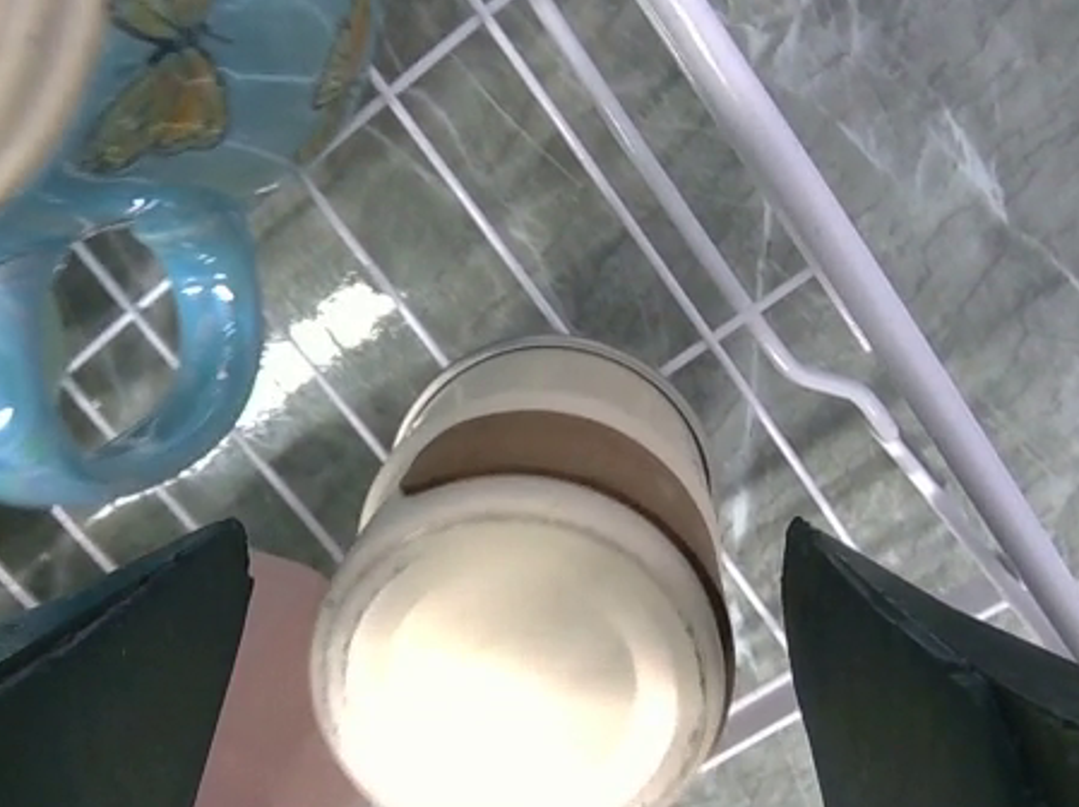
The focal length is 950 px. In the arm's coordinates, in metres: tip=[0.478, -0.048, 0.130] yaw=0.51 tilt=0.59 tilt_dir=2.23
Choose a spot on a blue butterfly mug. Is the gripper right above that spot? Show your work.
Blue butterfly mug: pixel (20, 58)
Spot straight below the gripper: (507, 549)
Error right in the picture ≈ -0.040 m
Error up in the picture ≈ 0.069 m
Picture right, in the arm's axes = (cos(yaw), sin(yaw)) = (cos(0.51), sin(0.51)) = (0.873, 0.488)
Picture up, in the arm's axes = (-sin(yaw), cos(yaw)) = (-0.488, 0.873)
Move = error right · picture right + error up · picture up = -0.040 · (0.873, 0.488) + 0.069 · (-0.488, 0.873) = (-0.069, 0.041) m
Goal = tip + move = (0.478, -0.048) + (-0.069, 0.041) = (0.409, -0.007) m
Distance to move = √((-0.069)² + 0.041²) = 0.080 m
Lined up (within 0.02 m)? 0.080 ≥ 0.02, so no
